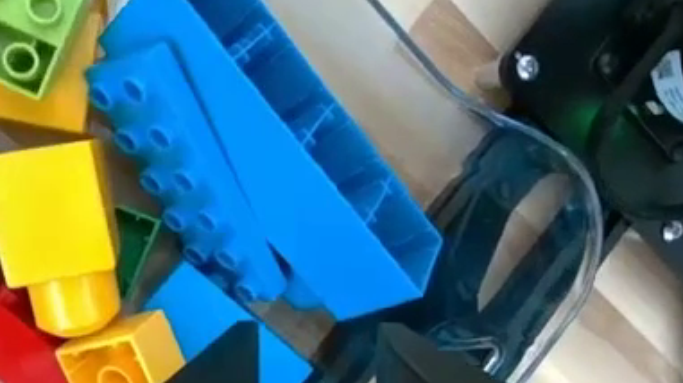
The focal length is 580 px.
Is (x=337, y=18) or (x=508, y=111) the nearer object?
(x=337, y=18)

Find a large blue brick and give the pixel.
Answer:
(266, 215)

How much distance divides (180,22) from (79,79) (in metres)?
0.04

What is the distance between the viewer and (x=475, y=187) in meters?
0.26

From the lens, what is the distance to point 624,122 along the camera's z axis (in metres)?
0.27

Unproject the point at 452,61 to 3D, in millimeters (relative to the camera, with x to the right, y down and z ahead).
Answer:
(47, -56, 270)

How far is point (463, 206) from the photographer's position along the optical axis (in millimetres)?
257

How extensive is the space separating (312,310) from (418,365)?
149mm

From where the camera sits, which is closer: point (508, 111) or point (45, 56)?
point (45, 56)

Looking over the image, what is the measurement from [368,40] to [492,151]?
72 mm

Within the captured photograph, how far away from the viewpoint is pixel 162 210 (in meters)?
0.20

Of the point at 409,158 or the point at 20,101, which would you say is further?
the point at 409,158

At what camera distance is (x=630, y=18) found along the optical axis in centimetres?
25.6

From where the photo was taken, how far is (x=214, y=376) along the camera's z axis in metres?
0.08

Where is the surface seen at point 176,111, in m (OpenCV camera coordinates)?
(-0.049, -0.023, 0.170)

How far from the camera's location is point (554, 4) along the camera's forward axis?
261 mm

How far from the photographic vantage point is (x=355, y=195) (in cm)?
18.9

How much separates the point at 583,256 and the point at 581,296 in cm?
2.0
